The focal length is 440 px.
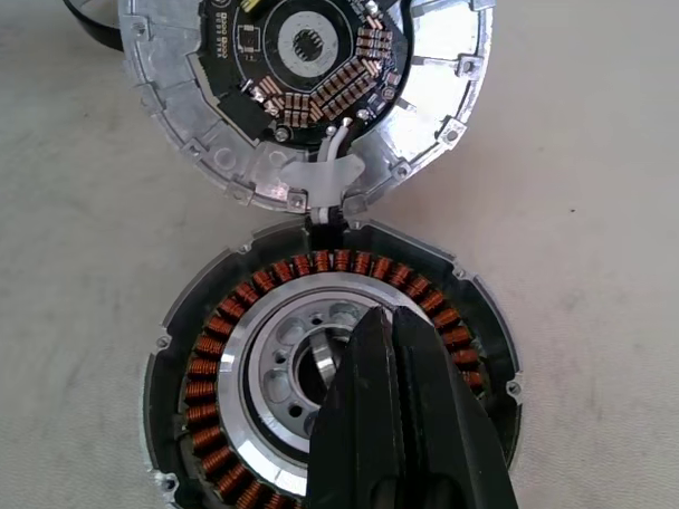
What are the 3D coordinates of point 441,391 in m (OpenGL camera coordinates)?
(0.016, -0.022, -0.069)

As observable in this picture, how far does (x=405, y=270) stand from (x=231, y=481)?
7.2cm

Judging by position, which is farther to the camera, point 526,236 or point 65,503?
point 526,236

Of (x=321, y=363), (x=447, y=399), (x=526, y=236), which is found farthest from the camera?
(x=526, y=236)

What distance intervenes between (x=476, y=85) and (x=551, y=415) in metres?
0.097

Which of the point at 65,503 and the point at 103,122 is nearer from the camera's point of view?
the point at 65,503

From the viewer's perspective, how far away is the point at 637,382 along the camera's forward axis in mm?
134

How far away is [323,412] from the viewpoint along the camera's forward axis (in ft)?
0.233

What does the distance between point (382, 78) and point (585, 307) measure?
3.95 inches

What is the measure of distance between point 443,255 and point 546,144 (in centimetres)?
9.4

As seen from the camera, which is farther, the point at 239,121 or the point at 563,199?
the point at 563,199

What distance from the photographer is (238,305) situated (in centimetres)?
12.8

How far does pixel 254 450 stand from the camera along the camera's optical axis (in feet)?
0.350

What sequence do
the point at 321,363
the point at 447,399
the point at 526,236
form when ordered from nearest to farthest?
the point at 447,399, the point at 321,363, the point at 526,236

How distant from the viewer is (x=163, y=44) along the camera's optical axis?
0.369 feet

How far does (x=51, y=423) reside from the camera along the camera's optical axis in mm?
132

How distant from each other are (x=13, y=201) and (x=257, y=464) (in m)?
0.151

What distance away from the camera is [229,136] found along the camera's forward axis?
124 mm

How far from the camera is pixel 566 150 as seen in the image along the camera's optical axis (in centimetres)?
18.3

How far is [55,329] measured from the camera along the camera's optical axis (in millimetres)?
148

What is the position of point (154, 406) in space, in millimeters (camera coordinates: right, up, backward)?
(-46, -38, -110)

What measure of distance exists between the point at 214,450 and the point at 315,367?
0.032 m

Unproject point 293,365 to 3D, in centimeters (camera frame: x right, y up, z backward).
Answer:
(-1.2, -2.9, -11.6)
